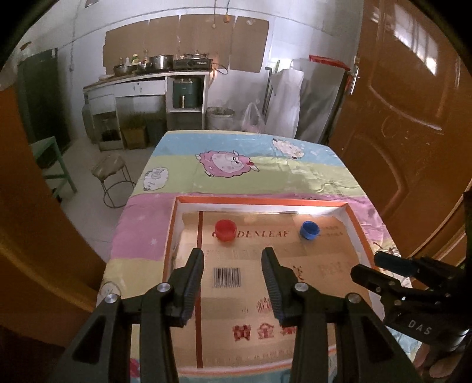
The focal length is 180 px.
For my lab report, what is the width of the red bottle cap?
=> The span of the red bottle cap from edge to edge is 2.9 centimetres.
Which is at a greater distance from the camera, the stool near (x=110, y=164) or the red bottle cap?
=> Of the stool near (x=110, y=164) and the red bottle cap, the one farther from the camera is the stool.
